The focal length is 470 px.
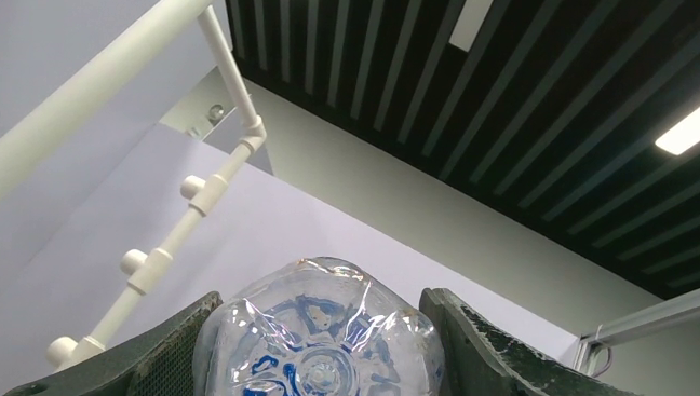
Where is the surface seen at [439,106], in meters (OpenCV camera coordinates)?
(0.452, -0.463, 2.371)

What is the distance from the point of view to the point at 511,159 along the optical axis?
2423 mm

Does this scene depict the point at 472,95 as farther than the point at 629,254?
No

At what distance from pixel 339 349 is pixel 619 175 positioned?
95.67 inches

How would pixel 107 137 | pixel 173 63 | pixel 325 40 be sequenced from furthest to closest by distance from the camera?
pixel 325 40 → pixel 173 63 → pixel 107 137

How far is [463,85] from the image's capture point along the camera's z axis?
2.140 meters

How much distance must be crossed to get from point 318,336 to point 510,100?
2.188m

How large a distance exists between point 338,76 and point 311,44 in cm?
21.8

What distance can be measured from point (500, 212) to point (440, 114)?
0.800 metres

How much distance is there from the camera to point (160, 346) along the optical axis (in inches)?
3.66

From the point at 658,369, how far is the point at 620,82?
176.4 cm

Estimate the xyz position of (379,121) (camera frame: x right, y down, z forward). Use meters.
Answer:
(0.170, -0.435, 2.673)

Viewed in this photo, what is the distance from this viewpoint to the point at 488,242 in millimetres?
2702

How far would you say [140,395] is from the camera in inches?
3.15

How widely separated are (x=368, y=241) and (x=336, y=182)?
181.4 cm

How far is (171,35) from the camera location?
1.167 ft

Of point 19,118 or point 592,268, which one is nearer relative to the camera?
point 19,118

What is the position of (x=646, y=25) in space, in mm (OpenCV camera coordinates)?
(984, -572, 1538)

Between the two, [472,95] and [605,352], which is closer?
[605,352]

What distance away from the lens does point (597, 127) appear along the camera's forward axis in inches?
78.25

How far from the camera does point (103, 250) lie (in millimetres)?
923

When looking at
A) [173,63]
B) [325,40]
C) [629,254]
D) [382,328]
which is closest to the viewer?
[382,328]

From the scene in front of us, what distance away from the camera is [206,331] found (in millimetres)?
109
